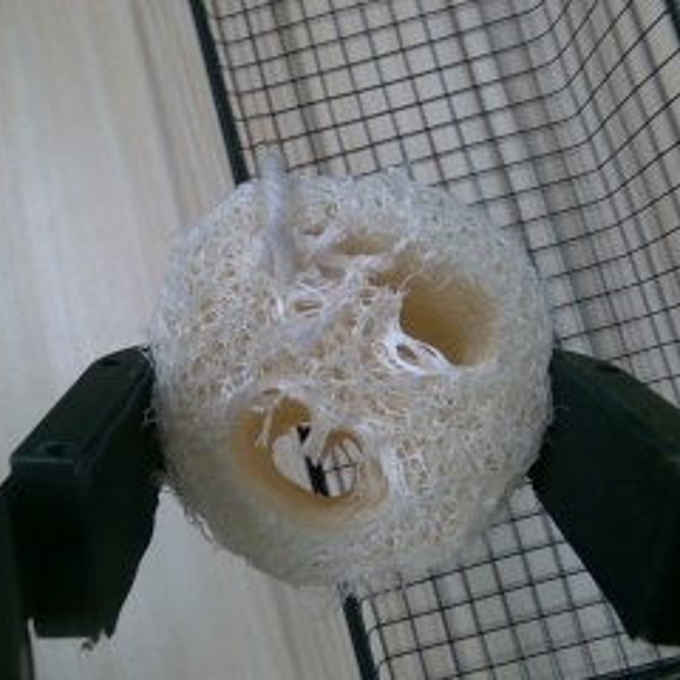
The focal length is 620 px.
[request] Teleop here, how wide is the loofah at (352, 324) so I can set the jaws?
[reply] 5.7 centimetres
